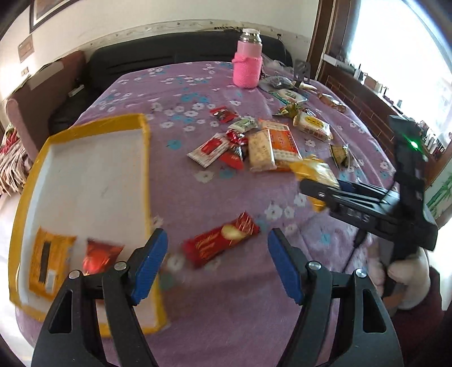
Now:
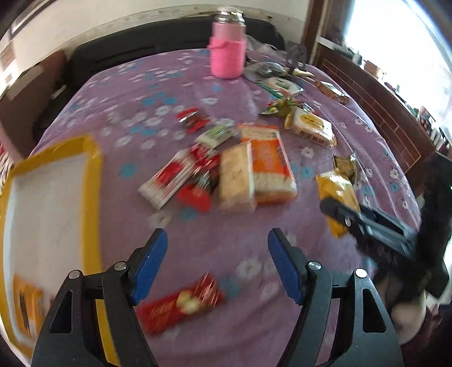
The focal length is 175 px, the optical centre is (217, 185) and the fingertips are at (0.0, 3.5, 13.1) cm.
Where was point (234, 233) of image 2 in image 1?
[262, 187]
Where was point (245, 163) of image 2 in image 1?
[267, 141]
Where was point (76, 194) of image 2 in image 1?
[125, 159]
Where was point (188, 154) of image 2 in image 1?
[223, 135]
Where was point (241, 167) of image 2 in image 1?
[264, 144]
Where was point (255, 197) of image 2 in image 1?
[275, 163]
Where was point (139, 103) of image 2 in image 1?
[179, 98]
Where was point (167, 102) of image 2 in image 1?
[201, 101]
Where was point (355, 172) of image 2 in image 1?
[348, 158]
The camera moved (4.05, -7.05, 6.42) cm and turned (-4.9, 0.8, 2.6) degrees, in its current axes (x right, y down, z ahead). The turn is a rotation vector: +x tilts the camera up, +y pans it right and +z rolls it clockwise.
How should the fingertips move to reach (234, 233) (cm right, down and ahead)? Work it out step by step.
In image 1: (262, 187)
Lens distortion: small
Without the rotation = (262, 187) rotated by (4.9, -0.8, -2.6) degrees = (259, 170)
Disparity in y = 170 - 233 = -63 px
Pixels from centre = 170 - 185 = -15 px
Depth = (focal length × move down - pixels from centre × move ahead) / disparity = (175 × (-7.05) - (-15) × 6.42) / (-63) = (-1233.75 - (-96.3)) / (-63) = -1137.45 / (-63) = 18.1 cm
Right of the camera ≈ 1.8 cm
Down from the camera ≈ 5.3 cm
Offset = (right, down, depth) - fingertips = (1.8, 5.3, 18.1) - (0.0, 3.5, 13.1) = (1.8, 1.8, 5.0) cm
Between the fingers? no
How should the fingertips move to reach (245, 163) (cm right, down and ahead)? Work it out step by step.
In image 1: (267, 141)
Lens distortion: small
Without the rotation = (267, 141) rotated by (4.9, -0.8, -2.6) degrees = (263, 123)
Disparity in y = 123 - 163 = -40 px
Pixels from centre = 123 - 185 = -62 px
Depth = (focal length × move down - pixels from centre × move ahead) / disparity = (175 × (-7.05) - (-62) × 6.42) / (-40) = (-1233.75 - (-398.04)) / (-40) = -835.71 / (-40) = 20.9 cm
Right of the camera = (x - centre x) × depth / focal length = (245 - 217) × 20.9 / 175 = 3.3 cm
Down from the camera = (y - centre y) × depth / focal length = (163 - 185) × 20.9 / 175 = -2.6 cm
Offset = (right, down, depth) - fingertips = (3.3, -2.6, 20.9) - (0.0, 3.5, 13.1) = (3.3, -6.1, 7.8) cm
Between the fingers? no
